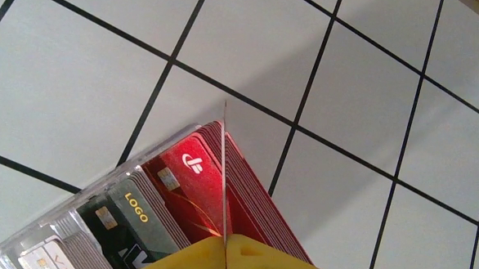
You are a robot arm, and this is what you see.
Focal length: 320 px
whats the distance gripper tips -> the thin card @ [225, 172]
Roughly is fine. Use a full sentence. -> The thin card @ [225, 172] lies roughly 4 cm from the fingertips.
